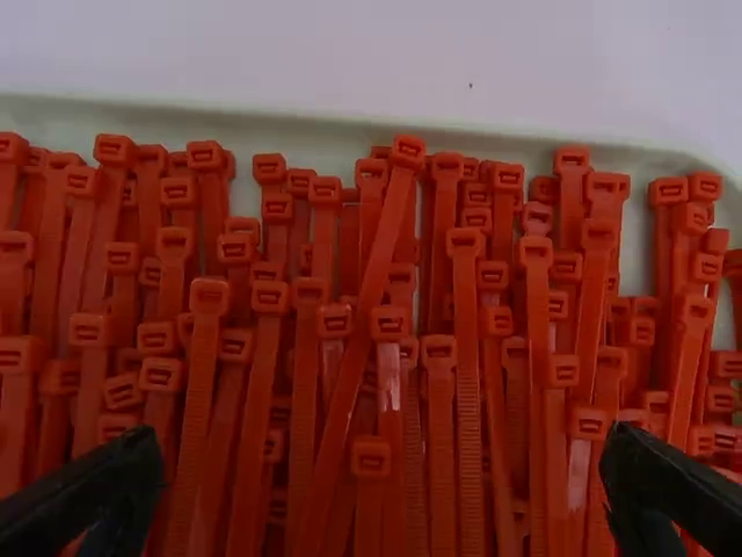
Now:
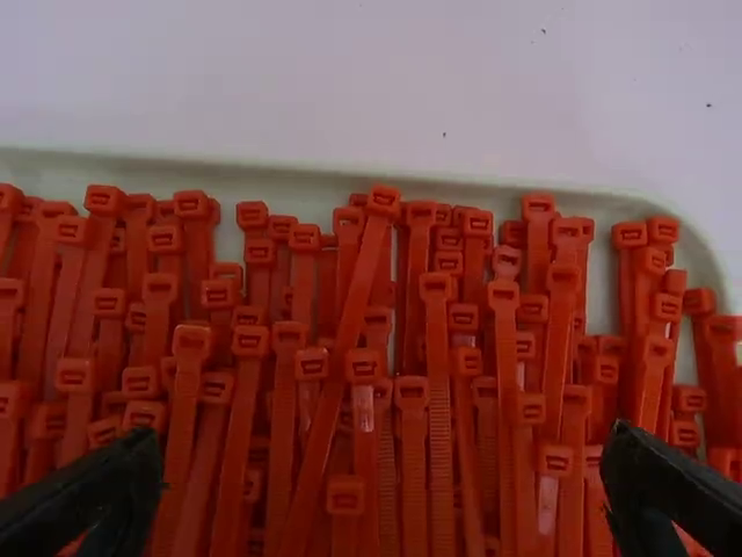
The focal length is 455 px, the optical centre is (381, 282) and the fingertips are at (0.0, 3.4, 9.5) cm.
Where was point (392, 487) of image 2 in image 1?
[417, 450]
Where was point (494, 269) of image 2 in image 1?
[524, 227]
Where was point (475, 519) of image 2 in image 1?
[504, 482]
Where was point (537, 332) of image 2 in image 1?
[570, 291]
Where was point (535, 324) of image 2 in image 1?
[568, 283]
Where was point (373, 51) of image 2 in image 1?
out of view
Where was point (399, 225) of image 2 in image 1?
[423, 181]
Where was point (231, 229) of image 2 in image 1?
[247, 182]
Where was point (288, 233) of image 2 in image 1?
[307, 187]
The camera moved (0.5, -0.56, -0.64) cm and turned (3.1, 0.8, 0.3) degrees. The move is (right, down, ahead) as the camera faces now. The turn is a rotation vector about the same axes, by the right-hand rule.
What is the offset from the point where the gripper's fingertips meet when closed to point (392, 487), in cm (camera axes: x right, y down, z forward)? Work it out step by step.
Match in image 1: (417, 450)
Lens distortion: small
Without the rotation = (417, 450) rotated by (-3.1, -0.8, -0.3) degrees = (412, 478)
Parallax in x = 412 - 392 = 20 px
Pixels from centre = 412 - 381 = 31 px
Depth = (focal length · move right - pixels from centre · move ahead) / parallax = (455 · 0.5 - 31 · (-0.64)) / 20 = (227.5 - (-19.84)) / 20 = 247.34 / 20 = 12.4 cm
Right of the camera = (x - centre x) · depth / focal length = (392 - 381) · 12.4 / 455 = 0.3 cm
Down from the camera = (y - centre y) · depth / focal length = (487 - 282) · 12.4 / 455 = 5.6 cm
Offset = (right, down, depth) - fingertips = (0.3, 5.6, 12.4) - (0.0, 3.4, 9.5) = (0.3, 2.2, 2.9) cm
If I closed now, would that point be between the fingertips? no
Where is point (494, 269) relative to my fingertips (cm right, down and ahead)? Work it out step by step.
Match in image 1: (524, 227)
Lens distortion: small
Without the rotation = (524, 227) rotated by (-3.1, -0.8, -0.3) degrees = (516, 251)
Parallax in x = 516 - 494 = 22 px
Pixels from centre = 516 - 381 = 135 px
Depth = (focal length · move right - pixels from centre · move ahead) / parallax = (455 · 0.5 - 135 · (-0.64)) / 22 = (227.5 - (-86.4)) / 22 = 313.9 / 22 = 14.3 cm
Right of the camera = (x - centre x) · depth / focal length = (494 - 381) · 14.3 / 455 = 3.6 cm
Down from the camera = (y - centre y) · depth / focal length = (269 - 282) · 14.3 / 455 = -0.4 cm
Offset = (right, down, depth) - fingertips = (3.6, -0.4, 14.3) - (0.0, 3.4, 9.5) = (3.6, -3.8, 4.8) cm
If I closed now, would that point be between the fingertips? no
